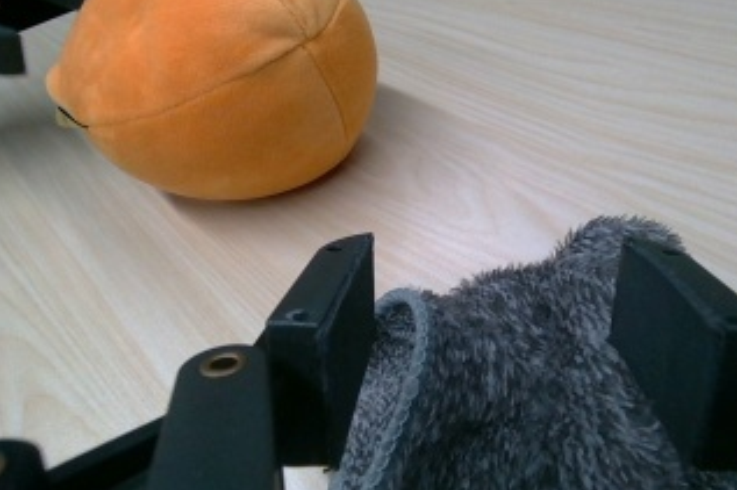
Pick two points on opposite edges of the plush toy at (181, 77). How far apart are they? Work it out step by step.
Real span ≈ 14.4 cm
Edge pixels: (47, 77), (375, 77)
Span in the image = 375 − 47 = 328 px
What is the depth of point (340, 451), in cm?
7.7
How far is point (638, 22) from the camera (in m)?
0.311
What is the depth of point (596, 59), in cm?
28.9
